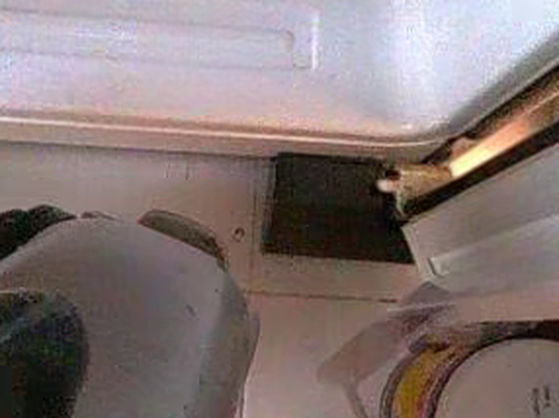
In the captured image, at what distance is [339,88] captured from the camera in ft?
1.54

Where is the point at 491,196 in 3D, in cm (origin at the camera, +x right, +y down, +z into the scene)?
(9.9, -0.5, 37.2)

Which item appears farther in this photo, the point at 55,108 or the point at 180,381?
the point at 55,108

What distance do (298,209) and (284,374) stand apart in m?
0.13

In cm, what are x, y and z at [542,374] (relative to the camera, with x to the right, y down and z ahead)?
(11.4, 7.2, 34.3)

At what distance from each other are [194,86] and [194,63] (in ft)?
0.04

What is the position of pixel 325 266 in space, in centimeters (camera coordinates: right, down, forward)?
(3.2, 4.1, 56.1)

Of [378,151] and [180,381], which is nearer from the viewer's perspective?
[180,381]

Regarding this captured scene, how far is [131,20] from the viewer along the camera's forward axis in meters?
0.46

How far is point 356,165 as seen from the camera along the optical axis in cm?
52.0

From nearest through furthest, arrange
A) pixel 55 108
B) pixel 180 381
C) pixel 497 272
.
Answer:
1. pixel 180 381
2. pixel 497 272
3. pixel 55 108

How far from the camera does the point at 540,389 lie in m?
0.34

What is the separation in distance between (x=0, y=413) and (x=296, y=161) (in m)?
0.45

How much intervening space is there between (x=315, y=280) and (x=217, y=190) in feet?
0.31

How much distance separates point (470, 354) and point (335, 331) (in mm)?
204

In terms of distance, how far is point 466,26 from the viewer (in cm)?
39.8

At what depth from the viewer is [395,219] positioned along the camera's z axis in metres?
0.52

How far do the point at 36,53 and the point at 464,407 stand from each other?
0.30 metres

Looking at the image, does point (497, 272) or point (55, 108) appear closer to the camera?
point (497, 272)

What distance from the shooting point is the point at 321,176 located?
1.704 feet

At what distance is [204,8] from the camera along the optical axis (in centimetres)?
46.3

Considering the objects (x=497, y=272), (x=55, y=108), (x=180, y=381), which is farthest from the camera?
(x=55, y=108)

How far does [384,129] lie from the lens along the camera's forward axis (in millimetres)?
471
